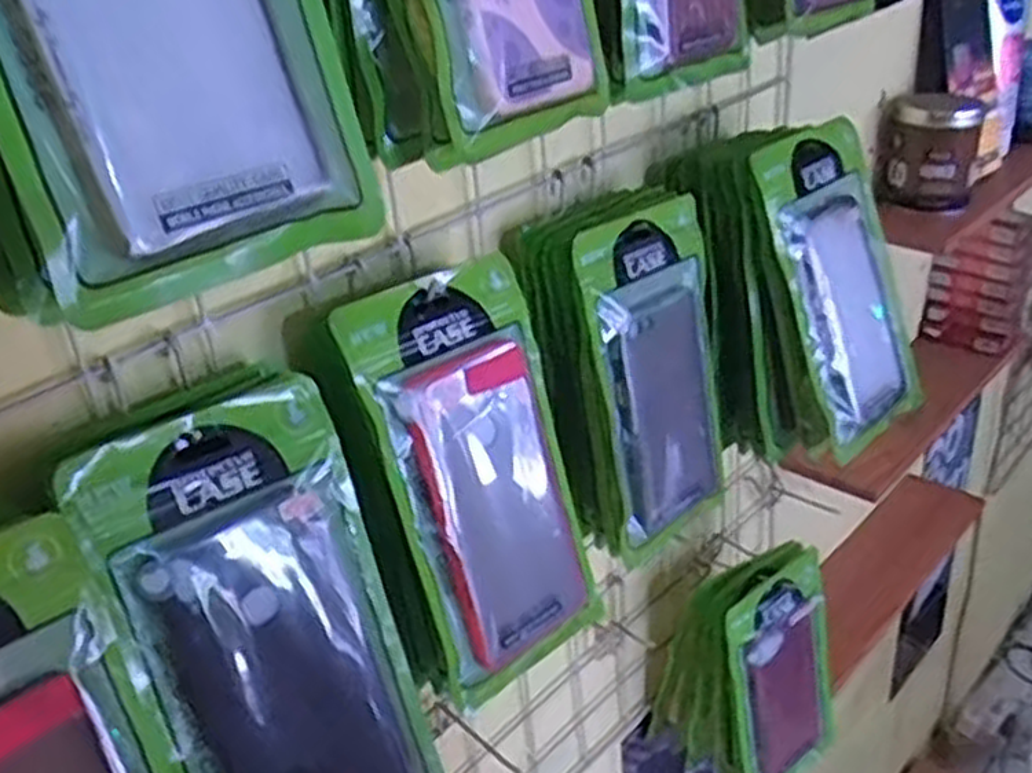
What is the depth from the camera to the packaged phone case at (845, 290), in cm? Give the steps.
Opposite edges: (796, 126), (869, 445)
Physical span across the view ≈ 21.7 cm
Span in the image = sqrt((869 - 796)^2 + (445 - 126)^2) = 327 px
Focal length ≈ 980 px
Distance = focal length * physical span / span in the image = 980 * 21.7 / 327 = 65.0 cm
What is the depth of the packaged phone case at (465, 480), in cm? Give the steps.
Opposite edges: (403, 282), (522, 673)
Physical span across the view ≈ 20.8 cm
Span in the image = sqrt((522 - 403)^2 + (673 - 282)^2) = 409 px
Distance = focal length * physical span / span in the image = 980 * 20.8 / 409 = 49.8 cm
